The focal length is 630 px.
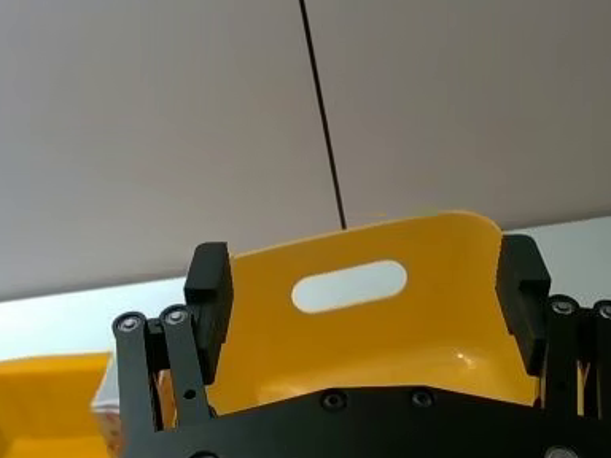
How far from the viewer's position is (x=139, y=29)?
1.622 ft

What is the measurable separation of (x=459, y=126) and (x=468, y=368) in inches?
8.25

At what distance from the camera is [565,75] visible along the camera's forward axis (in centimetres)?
51.2

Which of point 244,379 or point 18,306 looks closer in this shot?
point 244,379

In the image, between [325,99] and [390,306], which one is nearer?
[390,306]

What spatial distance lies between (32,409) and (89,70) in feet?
0.866

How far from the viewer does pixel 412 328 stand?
46.2 centimetres

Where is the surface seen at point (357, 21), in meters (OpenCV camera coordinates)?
(0.041, -0.166, 0.489)

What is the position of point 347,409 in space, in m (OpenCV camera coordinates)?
(0.008, 0.034, 0.119)

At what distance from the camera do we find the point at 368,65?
51.0cm

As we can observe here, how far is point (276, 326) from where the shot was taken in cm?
44.8

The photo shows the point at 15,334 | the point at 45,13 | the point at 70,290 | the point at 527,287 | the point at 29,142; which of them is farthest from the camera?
the point at 70,290

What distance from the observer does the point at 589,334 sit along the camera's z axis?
0.149 meters

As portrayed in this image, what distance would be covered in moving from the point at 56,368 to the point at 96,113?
0.714ft

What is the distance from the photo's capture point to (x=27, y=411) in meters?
0.458

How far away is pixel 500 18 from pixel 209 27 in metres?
0.233

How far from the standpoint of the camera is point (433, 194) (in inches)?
22.85

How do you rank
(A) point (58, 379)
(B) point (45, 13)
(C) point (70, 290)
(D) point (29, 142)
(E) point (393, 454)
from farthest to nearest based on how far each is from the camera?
1. (C) point (70, 290)
2. (D) point (29, 142)
3. (B) point (45, 13)
4. (A) point (58, 379)
5. (E) point (393, 454)

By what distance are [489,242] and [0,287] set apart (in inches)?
19.20

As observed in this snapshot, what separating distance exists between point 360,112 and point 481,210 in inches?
6.16

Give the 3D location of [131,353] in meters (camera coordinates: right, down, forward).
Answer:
(-0.041, 0.029, 0.150)

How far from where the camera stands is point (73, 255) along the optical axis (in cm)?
62.0

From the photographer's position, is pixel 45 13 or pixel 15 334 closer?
pixel 45 13
